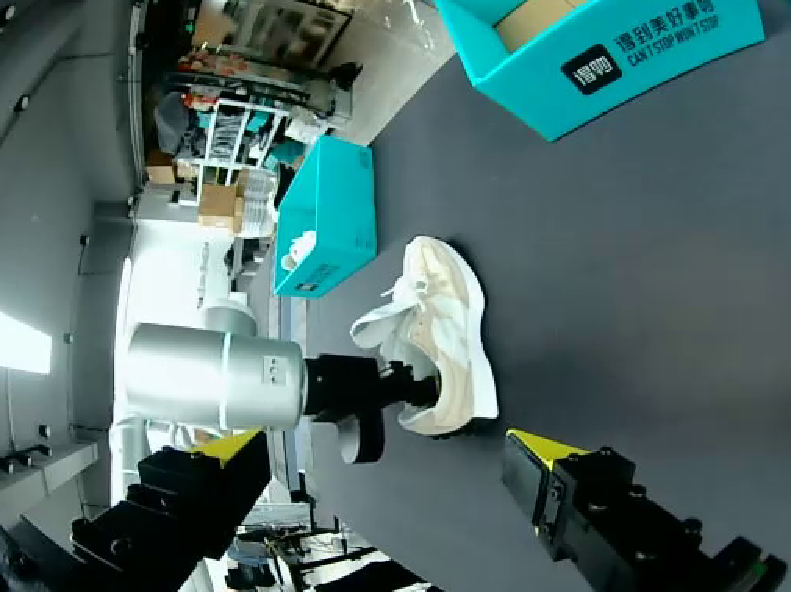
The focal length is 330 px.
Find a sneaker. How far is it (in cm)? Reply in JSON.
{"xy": [425, 328], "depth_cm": 39.3}
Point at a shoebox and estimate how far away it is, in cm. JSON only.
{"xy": [329, 203], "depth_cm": 64.7}
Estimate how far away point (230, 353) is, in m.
0.280
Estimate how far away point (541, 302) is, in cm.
35.2
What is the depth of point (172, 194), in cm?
418.0
